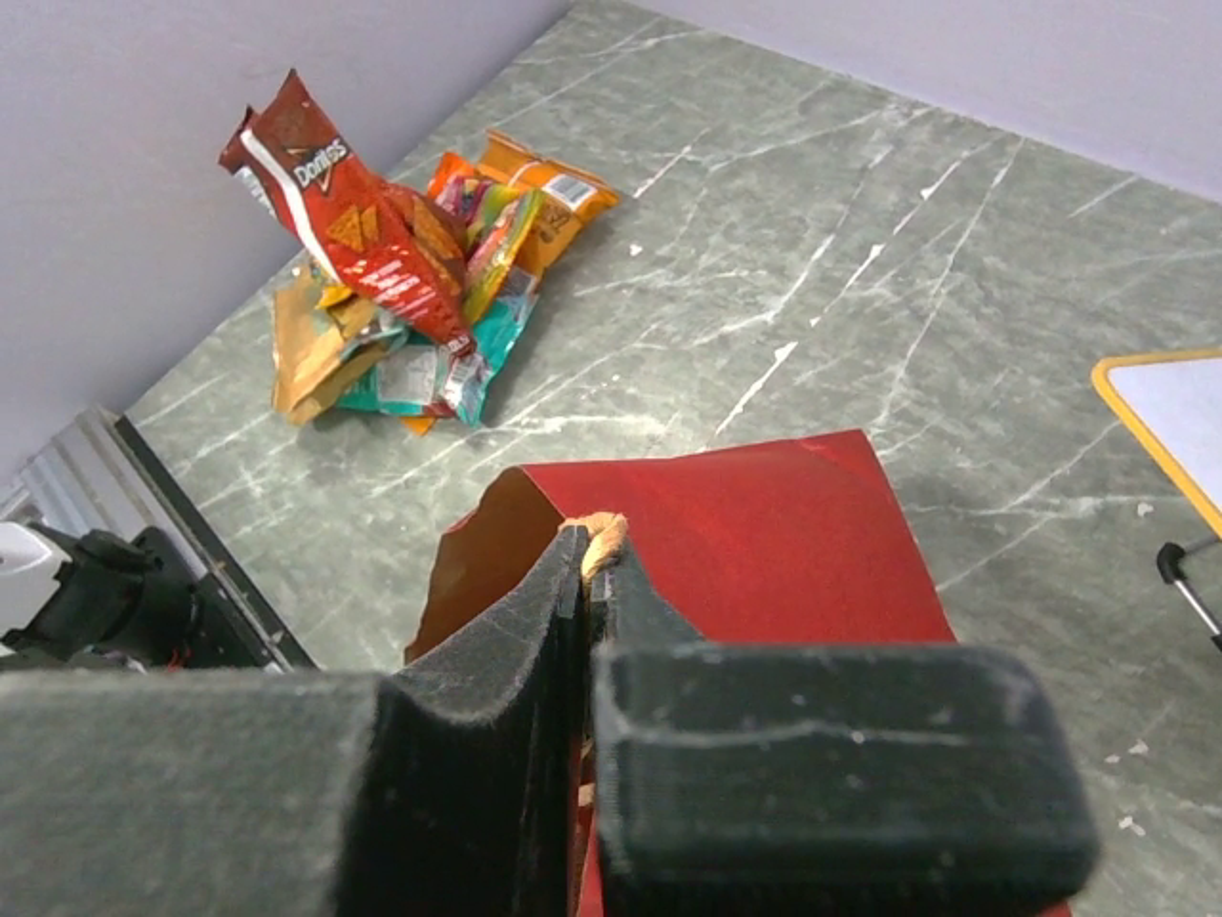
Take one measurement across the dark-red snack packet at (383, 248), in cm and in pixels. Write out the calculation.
Actual span ≈ 22.6 cm
Edges: (249, 109), (473, 342)
Span in the image = sqrt((473 - 249)^2 + (342 - 109)^2) = 323 px
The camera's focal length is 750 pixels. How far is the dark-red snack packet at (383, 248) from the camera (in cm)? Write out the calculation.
Depth = focal length * actual span / span in the image = 750 * 22.6 / 323 = 52.5 cm
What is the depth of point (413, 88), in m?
0.823
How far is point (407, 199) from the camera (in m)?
0.583
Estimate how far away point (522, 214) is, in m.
0.613
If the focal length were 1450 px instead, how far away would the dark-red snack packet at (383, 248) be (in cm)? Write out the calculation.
Depth = focal length * actual span / span in the image = 1450 * 22.6 / 323 = 101.5 cm
